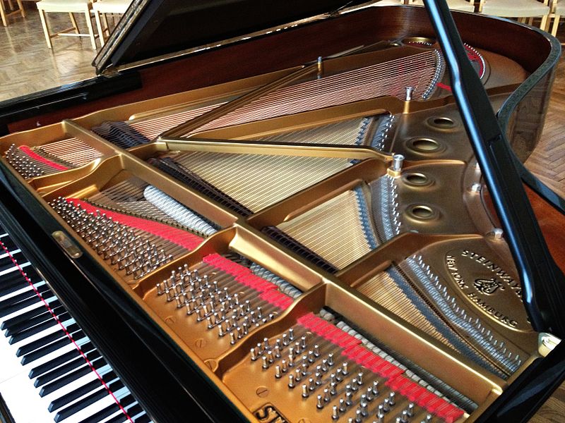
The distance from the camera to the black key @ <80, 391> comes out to 888 mm.
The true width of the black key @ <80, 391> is 9 mm.
